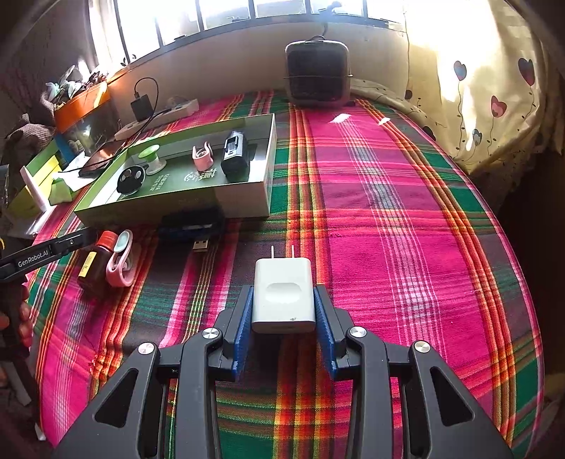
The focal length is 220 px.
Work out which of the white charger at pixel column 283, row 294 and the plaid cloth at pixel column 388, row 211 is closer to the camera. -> the white charger
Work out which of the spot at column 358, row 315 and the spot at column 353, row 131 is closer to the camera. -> the spot at column 358, row 315
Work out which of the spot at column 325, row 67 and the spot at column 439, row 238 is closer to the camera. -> the spot at column 439, row 238
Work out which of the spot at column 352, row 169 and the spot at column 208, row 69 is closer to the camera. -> the spot at column 352, row 169
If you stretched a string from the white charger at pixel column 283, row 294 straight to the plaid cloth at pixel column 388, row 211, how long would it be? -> 11.7 cm
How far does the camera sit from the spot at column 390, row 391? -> 4.6 cm
